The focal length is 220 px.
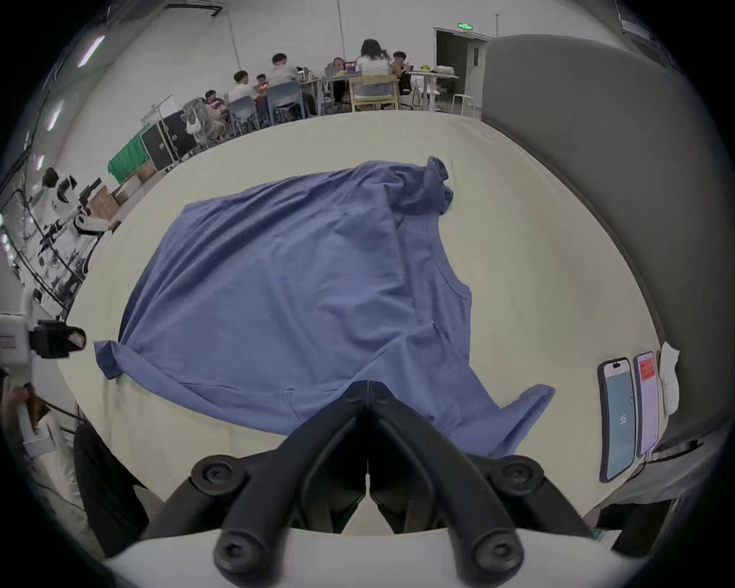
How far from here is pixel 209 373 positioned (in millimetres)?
195

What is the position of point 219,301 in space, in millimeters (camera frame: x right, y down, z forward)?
(-194, 9, 246)

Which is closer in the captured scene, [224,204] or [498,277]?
[498,277]

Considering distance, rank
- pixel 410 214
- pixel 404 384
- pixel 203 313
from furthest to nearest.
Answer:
pixel 410 214
pixel 203 313
pixel 404 384

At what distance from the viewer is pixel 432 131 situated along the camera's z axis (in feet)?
1.954

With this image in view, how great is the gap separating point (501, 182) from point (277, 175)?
0.523 metres

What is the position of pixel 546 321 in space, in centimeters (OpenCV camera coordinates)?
(21.4, 3.2, 20.2)

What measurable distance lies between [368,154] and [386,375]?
0.509 m

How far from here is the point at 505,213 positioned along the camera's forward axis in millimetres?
317

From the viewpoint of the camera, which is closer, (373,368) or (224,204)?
(373,368)

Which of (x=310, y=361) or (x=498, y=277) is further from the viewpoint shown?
(x=498, y=277)

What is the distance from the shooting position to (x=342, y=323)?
220 millimetres

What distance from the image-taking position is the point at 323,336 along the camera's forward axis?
0.704ft

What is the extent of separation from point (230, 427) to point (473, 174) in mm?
589

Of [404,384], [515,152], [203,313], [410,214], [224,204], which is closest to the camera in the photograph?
[404,384]

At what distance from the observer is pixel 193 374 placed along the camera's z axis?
194 mm

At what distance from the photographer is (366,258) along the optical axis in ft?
0.860

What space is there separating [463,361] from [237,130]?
434.9 cm

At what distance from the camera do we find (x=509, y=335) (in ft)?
0.656

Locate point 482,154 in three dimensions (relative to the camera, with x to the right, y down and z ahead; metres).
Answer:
(0.323, -0.393, 0.474)

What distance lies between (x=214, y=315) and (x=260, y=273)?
8.4 cm

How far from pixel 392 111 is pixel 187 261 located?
1106 mm

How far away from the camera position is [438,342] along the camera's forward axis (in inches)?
7.88
